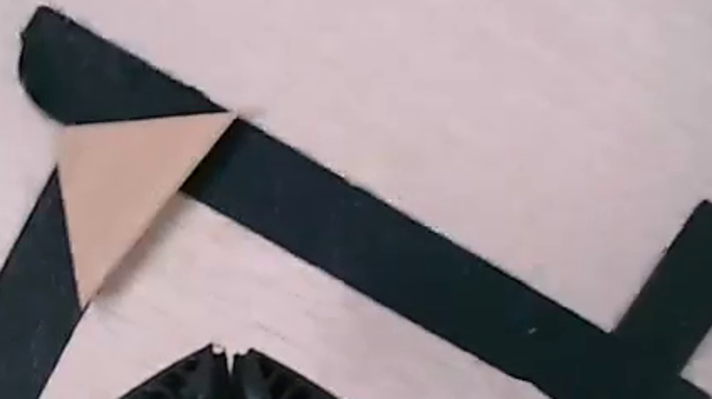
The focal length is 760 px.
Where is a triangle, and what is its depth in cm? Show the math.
Location: (126, 190)
Edges: (59, 134), (158, 212)
Size in pixels = √((158 − 59)² + (212 − 134)²) = 126 px
Actual size ≈ 2.5 cm
Depth = focal length × actual size / size in pixels = 760 × 2.5 / 126 = 15.1 cm
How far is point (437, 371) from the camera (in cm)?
16.4
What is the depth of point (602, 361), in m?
0.166
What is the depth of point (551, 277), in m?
0.161
